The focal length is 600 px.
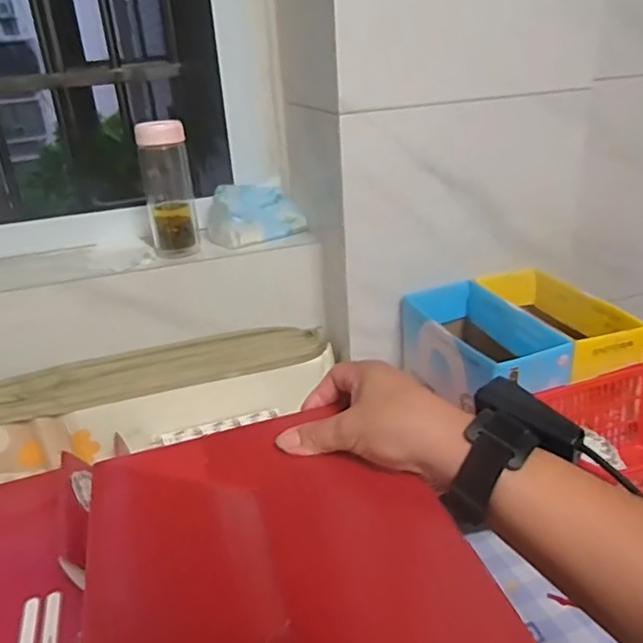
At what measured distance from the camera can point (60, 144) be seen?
1.121 meters

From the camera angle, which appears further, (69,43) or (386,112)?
(69,43)

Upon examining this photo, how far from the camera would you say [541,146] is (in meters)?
0.858

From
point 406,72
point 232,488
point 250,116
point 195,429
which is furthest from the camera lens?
point 250,116

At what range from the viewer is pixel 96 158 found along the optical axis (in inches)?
44.98

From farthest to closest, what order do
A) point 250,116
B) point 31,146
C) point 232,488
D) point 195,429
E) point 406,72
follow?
point 31,146, point 250,116, point 195,429, point 406,72, point 232,488

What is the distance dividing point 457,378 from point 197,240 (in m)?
0.422

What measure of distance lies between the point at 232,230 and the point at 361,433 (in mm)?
563

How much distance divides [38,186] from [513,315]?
0.871 metres

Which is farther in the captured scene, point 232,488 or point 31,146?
point 31,146

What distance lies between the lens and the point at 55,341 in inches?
33.70

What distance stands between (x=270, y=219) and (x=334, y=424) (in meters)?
0.559

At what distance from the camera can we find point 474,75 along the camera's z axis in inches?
30.16

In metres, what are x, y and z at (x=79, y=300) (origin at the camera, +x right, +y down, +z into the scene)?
(-0.342, -0.030, 0.844)

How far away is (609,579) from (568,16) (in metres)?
0.724

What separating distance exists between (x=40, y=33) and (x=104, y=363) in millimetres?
663

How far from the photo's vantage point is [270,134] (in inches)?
37.18

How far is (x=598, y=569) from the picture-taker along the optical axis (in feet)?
0.974

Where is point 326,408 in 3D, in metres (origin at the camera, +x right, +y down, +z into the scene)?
(0.004, 0.064, 0.442)

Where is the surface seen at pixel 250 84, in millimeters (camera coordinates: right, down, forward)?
(-108, -360, 907)

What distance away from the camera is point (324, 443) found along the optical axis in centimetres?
39.1

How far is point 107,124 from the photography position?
1.140 meters

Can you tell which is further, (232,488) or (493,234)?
(493,234)
